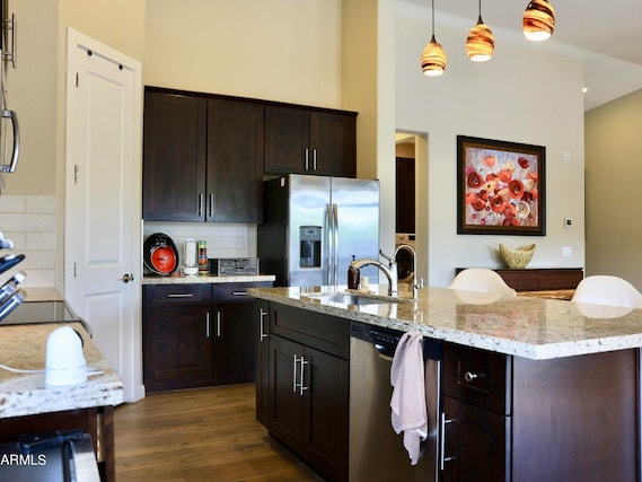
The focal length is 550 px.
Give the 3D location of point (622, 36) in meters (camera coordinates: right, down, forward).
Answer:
(3.41, -2.31, 6.20)

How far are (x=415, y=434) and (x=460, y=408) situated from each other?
0.19 meters

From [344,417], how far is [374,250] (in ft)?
8.75

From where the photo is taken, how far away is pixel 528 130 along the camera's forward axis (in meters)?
6.84

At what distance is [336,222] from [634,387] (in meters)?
3.10

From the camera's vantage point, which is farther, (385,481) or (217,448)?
(217,448)

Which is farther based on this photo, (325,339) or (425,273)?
(425,273)

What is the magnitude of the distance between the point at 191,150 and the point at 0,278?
184cm

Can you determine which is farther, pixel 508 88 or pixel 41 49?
pixel 508 88

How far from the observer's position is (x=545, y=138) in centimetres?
700

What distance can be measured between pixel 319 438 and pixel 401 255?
447 cm

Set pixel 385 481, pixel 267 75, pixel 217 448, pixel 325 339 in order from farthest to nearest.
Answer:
pixel 267 75
pixel 217 448
pixel 325 339
pixel 385 481

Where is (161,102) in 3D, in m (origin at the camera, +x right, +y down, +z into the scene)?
(-1.30, -1.13, 4.49)

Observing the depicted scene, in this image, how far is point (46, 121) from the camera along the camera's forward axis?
3454 mm

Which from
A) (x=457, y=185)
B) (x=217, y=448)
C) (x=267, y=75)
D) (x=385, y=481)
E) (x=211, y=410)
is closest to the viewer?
(x=385, y=481)

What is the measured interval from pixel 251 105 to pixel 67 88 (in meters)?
1.69

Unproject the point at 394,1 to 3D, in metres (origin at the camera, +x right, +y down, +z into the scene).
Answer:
(0.68, -2.22, 5.09)

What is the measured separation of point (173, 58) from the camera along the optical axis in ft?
15.8

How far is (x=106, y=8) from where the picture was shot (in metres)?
3.86

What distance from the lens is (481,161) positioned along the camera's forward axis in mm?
6416

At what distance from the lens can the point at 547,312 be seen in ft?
7.23

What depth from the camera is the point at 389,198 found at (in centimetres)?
515

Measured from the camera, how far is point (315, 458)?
2658 mm
